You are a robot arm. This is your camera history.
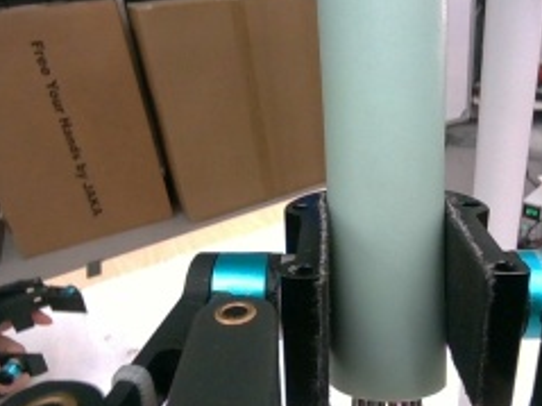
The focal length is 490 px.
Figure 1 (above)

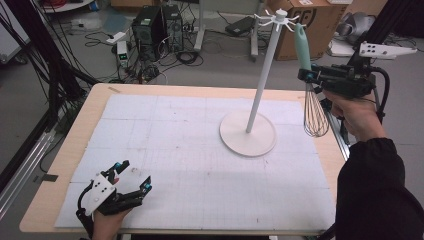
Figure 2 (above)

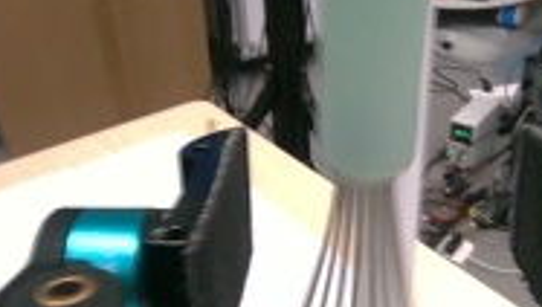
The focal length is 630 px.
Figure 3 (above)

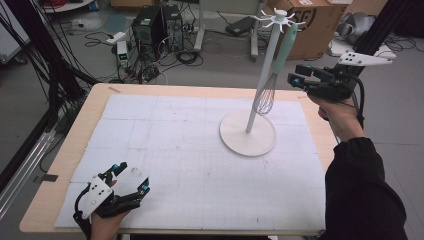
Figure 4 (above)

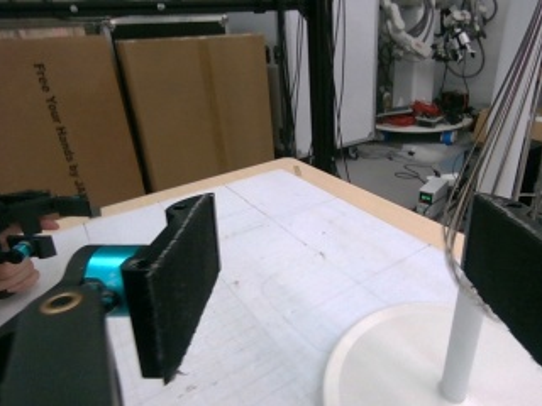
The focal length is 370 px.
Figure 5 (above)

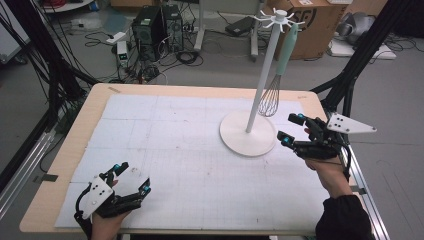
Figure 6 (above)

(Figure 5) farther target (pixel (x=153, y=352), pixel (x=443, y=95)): Pixel (x=443, y=95)
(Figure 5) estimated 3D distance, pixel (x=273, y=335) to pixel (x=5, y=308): 0.33 m
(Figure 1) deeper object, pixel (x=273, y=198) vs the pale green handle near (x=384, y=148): Pixel (x=273, y=198)
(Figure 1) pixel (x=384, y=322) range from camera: 0.09 m
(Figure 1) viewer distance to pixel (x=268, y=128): 2.29 m
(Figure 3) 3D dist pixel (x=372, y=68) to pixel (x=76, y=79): 2.20 m
